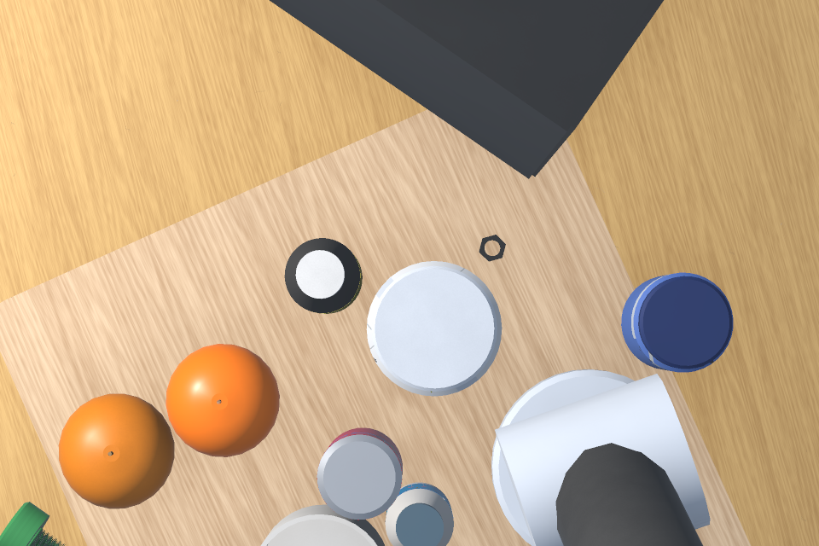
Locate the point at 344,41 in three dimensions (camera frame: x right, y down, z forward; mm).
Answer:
(-42, -148, 1922)

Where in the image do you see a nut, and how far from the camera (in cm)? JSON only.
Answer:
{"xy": [496, 240], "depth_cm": 200.1}

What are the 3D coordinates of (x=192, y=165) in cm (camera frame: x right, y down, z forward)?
(-14.5, -7.2, 201.2)

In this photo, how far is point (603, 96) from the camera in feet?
6.603

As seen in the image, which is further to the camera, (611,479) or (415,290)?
(415,290)

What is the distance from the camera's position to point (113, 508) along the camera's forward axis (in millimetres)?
1965

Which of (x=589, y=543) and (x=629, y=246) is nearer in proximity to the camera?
(x=589, y=543)

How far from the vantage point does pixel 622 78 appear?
201.3 cm

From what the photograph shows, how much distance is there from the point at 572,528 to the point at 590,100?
0.342m

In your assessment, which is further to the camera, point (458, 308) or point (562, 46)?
point (458, 308)

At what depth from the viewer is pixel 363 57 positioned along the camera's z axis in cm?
194.4

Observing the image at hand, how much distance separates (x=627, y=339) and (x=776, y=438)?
12.6 cm

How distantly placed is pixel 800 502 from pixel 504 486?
0.663 feet

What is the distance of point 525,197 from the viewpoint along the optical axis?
2.010 meters

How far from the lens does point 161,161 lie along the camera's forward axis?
2.012 m

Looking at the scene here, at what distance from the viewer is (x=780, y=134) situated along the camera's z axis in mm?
2012

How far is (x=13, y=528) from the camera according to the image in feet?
6.459

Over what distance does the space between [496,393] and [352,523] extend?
0.160 m
